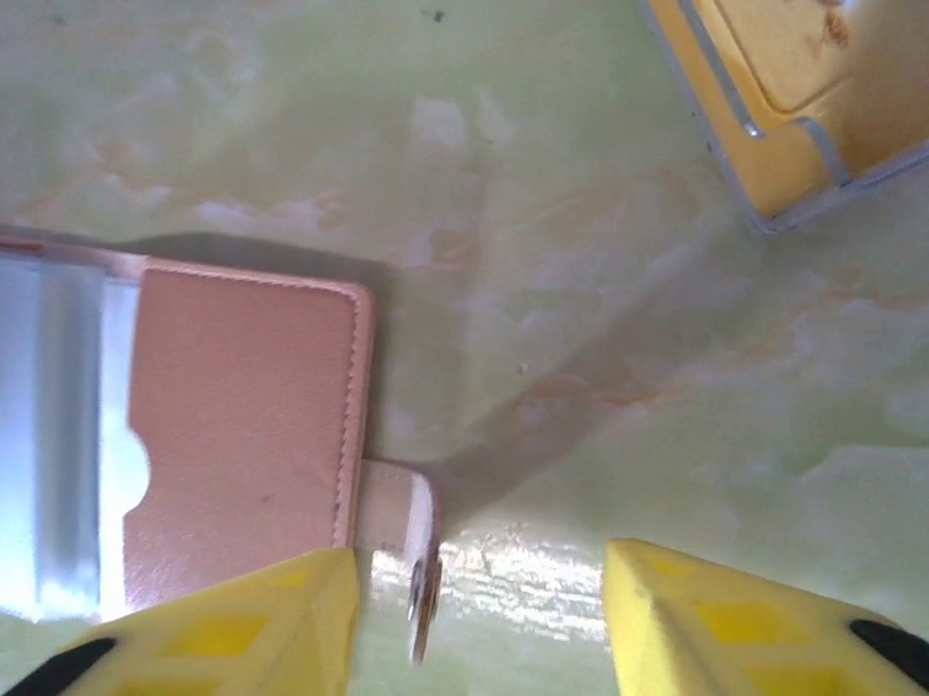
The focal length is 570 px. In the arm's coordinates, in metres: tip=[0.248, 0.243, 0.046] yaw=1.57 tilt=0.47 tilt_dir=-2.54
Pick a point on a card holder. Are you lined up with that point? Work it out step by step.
Card holder: at (243, 398)
Spot straight below the gripper: (522, 502)
Error right in the picture ≈ -0.066 m
Error up in the picture ≈ 0.024 m
Picture right, in the arm's axes = (cos(yaw), sin(yaw)) = (cos(1.57), sin(1.57)) = (0.001, 1.000)
Picture up, in the arm's axes = (-sin(yaw), cos(yaw)) = (-1.000, 0.001)
Move = error right × picture right + error up × picture up = -0.066 × (0.001, 1.000) + 0.024 × (-1.000, 0.001) = (-0.024, -0.066) m
New position = tip + move = (0.248, 0.243) + (-0.024, -0.066) = (0.224, 0.177) m
Distance to move = √((-0.024)² + (-0.066)²) = 0.070 m
Lined up (within 0.02 m)? 0.070 ≥ 0.02, so no
